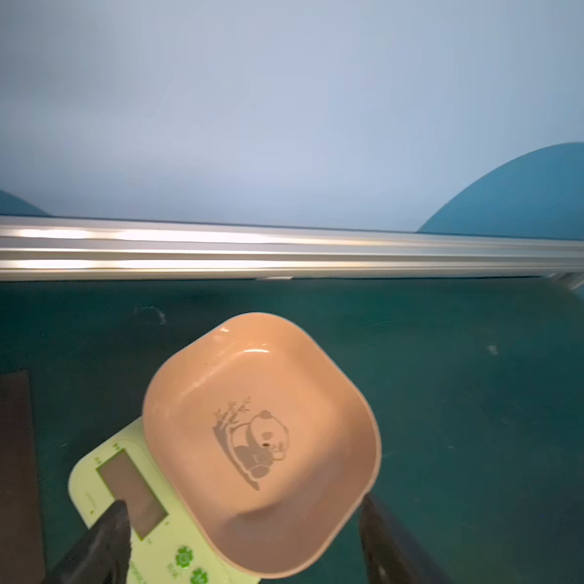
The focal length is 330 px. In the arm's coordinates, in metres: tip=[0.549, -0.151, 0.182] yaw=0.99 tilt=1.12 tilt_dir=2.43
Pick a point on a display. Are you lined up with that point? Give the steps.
Display: at (132, 490)
Where the gripper would land if lowered straight down: (185, 540)
Error right in the picture: about -0.038 m
Error up in the picture: about 0.027 m
Picture right, in the arm's axes = (cos(yaw), sin(yaw)) = (cos(0.99), sin(0.99)) = (0.549, 0.836)
Picture up, in the arm's axes = (-sin(yaw), cos(yaw)) = (-0.836, 0.549)
Move = error right * picture right + error up * picture up = -0.038 * (0.549, 0.836) + 0.027 * (-0.836, 0.549) = (-0.043, -0.017) m
Goal = tip + move = (0.549, -0.151) + (-0.043, -0.017) = (0.506, -0.168) m
Distance to move = sqrt((-0.043)^2 + (-0.017)^2) = 0.046 m
Lined up (within 0.02 m)? 0.046 >= 0.02, so no
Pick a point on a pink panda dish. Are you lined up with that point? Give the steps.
Pink panda dish: at (264, 440)
Where the gripper would land if lowered straight down: (185, 540)
Error right in the picture: about 0.048 m
Error up in the picture: about 0.057 m
Picture right, in the arm's axes = (cos(yaw), sin(yaw)) = (cos(0.99), sin(0.99)) = (0.549, 0.836)
Picture up, in the arm's axes = (-sin(yaw), cos(yaw)) = (-0.836, 0.549)
Move = error right * picture right + error up * picture up = 0.048 * (0.549, 0.836) + 0.057 * (-0.836, 0.549) = (-0.021, 0.071) m
Goal = tip + move = (0.549, -0.151) + (-0.021, 0.071) = (0.528, -0.080) m
Distance to move = sqrt((-0.021)^2 + 0.071^2) = 0.074 m
Lined up (within 0.02 m)? 0.074 >= 0.02, so no
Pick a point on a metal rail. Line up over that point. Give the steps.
Metal rail: at (238, 247)
Where the gripper would land if lowered straight down: (185, 540)
Error right in the picture: about 0.016 m
Error up in the picture: about 0.194 m
Picture right, in the arm's axes = (cos(yaw), sin(yaw)) = (cos(0.99), sin(0.99)) = (0.549, 0.836)
Picture up, in the arm's axes = (-sin(yaw), cos(yaw)) = (-0.836, 0.549)
Move = error right * picture right + error up * picture up = 0.016 * (0.549, 0.836) + 0.194 * (-0.836, 0.549) = (-0.153, 0.120) m
Goal = tip + move = (0.549, -0.151) + (-0.153, 0.120) = (0.396, -0.031) m
Distance to move = sqrt((-0.153)^2 + 0.120^2) = 0.194 m
Already lined up (within 0.02 m)? 0.194 >= 0.02, so no
